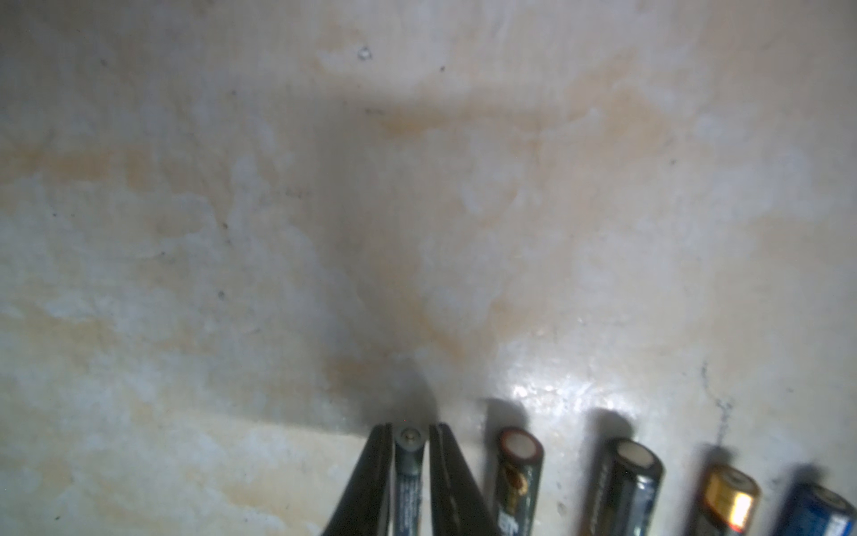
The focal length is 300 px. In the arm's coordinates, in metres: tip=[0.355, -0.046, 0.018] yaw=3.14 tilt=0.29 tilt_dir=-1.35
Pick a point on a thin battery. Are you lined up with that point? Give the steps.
Thin battery: pixel (408, 469)
Spot straight below the gripper: (419, 438)
Gap right in the picture: about -0.003 m
Gap up in the picture: about -0.006 m
Picture right, in the arm's axes = (cos(yaw), sin(yaw)) = (cos(3.14), sin(3.14)) = (-1.000, 0.002)
Picture up, in the arm's axes = (-sin(yaw), cos(yaw)) = (-0.002, -1.000)
Move = gap right * picture right + gap up * picture up = -0.003 * (-1.000, 0.002) + (-0.006) * (-0.002, -1.000) = (0.003, 0.006) m
New position = tip + move = (0.355, -0.046) + (0.003, 0.006) = (0.358, -0.040) m
Distance to move = sqrt(0.003^2 + 0.006^2) = 0.007 m
Lined up (within 0.02 m)? 0.007 < 0.02, so yes
